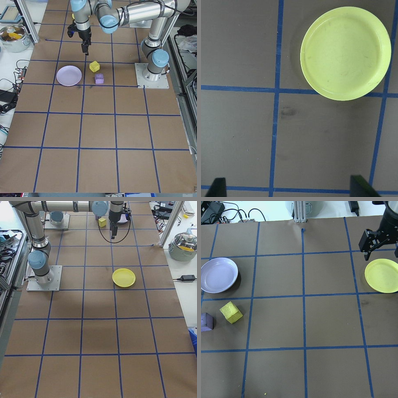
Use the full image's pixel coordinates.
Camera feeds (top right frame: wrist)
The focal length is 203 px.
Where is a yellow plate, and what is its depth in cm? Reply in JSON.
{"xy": [346, 52], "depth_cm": 42.9}
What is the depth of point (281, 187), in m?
0.490
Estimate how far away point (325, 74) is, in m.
0.436
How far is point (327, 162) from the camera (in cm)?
48.0
